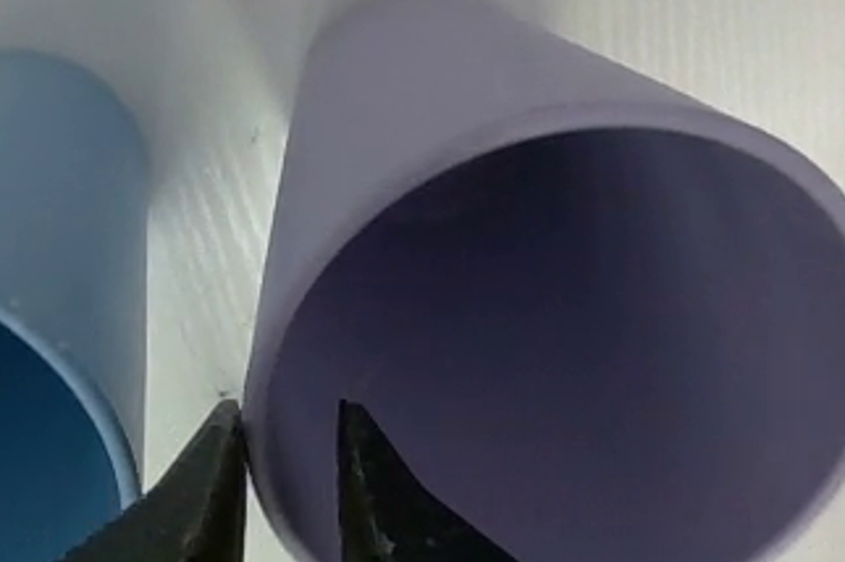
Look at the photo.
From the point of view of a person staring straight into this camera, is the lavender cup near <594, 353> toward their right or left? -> left
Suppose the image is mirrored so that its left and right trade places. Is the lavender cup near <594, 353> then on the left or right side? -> left
